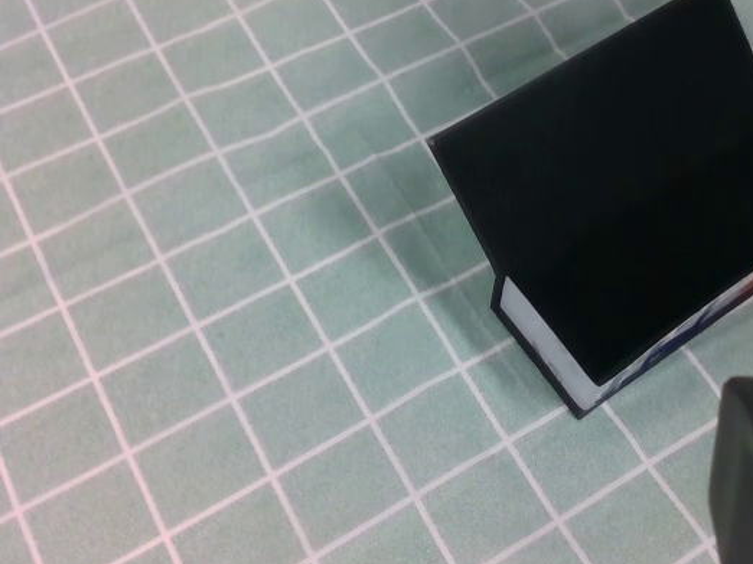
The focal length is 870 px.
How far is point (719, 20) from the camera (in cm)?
41.1
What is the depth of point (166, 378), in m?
0.389
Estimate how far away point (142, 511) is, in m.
0.363
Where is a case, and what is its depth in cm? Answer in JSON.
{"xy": [649, 205], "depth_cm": 40.1}
